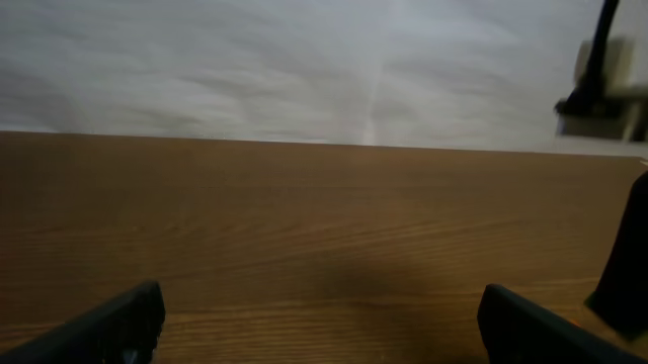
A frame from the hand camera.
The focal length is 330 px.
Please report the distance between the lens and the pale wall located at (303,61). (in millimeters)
586 mm
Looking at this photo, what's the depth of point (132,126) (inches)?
23.2 in
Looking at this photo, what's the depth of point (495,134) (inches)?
29.3 in
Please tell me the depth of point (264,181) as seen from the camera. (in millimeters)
510 mm
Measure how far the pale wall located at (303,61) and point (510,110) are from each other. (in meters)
0.474 m
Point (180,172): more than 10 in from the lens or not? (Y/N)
Y
